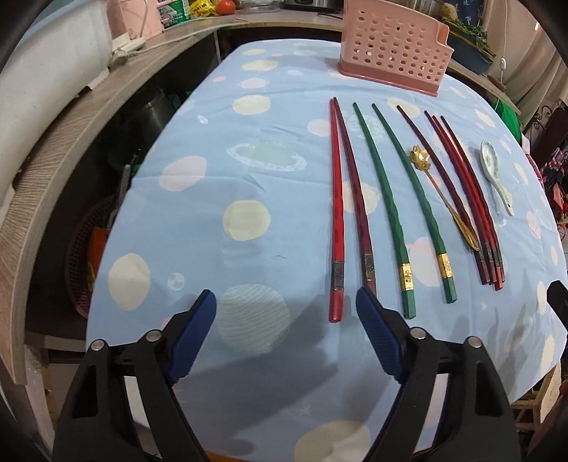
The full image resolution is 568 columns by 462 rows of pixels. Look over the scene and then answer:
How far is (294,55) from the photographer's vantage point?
0.311 m

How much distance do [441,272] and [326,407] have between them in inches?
5.13

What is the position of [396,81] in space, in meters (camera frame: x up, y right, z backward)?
(0.241, 0.182, -0.259)

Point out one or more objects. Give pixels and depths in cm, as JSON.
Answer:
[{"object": "gold flower-shaped spoon", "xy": [440, 192], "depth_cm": 17.2}, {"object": "table", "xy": [284, 185], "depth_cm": 17.3}, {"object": "darker red chopstick", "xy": [359, 213], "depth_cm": 15.9}, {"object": "bright red chopstick", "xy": [336, 227], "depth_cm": 15.3}]

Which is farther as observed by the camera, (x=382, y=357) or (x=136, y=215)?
(x=136, y=215)

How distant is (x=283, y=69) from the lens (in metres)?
0.277

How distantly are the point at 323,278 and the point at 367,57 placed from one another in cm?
32.4

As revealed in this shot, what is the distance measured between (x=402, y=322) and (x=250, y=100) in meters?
0.268

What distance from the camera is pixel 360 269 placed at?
143 millimetres

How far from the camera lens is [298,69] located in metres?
0.277

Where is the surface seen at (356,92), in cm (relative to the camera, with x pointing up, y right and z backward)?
(18.8, 9.7, -24.3)

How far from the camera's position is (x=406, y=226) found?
0.157 meters

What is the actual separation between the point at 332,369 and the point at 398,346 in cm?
6.8

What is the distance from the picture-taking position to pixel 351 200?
0.167 m

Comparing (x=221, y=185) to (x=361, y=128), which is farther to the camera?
(x=361, y=128)

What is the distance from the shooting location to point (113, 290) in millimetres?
133

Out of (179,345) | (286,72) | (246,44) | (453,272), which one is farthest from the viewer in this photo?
(246,44)

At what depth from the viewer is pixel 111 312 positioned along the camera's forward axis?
12.5 centimetres
